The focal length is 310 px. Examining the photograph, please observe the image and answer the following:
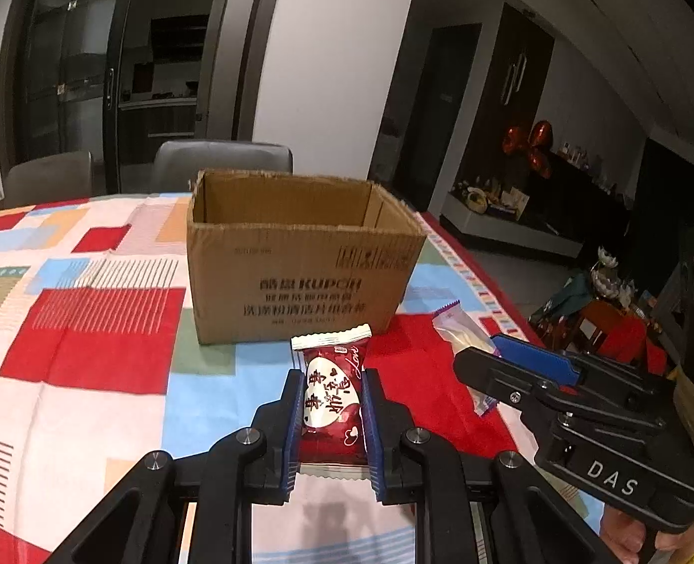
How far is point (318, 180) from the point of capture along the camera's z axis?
1.274 feet

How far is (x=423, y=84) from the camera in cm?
293.5

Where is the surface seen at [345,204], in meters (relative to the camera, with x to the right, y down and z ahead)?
(-0.002, -0.108, 0.420)

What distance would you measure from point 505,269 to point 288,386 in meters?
2.800

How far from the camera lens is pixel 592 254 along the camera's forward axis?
9.818 ft

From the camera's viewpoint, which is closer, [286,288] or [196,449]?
[196,449]

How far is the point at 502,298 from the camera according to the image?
0.547 meters

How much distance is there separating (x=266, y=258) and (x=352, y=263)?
84 mm

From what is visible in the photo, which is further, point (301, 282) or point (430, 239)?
point (430, 239)

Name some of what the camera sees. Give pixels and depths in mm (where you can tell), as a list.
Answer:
- clear snack packet (456, 330)
- cardboard box (303, 280): 296 mm

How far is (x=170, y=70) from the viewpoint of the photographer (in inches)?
99.40

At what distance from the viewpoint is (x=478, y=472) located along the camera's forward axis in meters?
0.064

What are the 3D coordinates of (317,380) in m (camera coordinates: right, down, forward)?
(-0.011, 0.036, 0.110)

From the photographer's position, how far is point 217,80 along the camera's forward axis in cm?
120.4

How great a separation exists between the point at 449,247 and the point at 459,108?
8.031ft

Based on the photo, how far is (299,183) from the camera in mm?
382

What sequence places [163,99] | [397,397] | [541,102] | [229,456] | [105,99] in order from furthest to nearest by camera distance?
[163,99], [541,102], [105,99], [397,397], [229,456]

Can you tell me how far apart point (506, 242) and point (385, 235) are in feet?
8.901
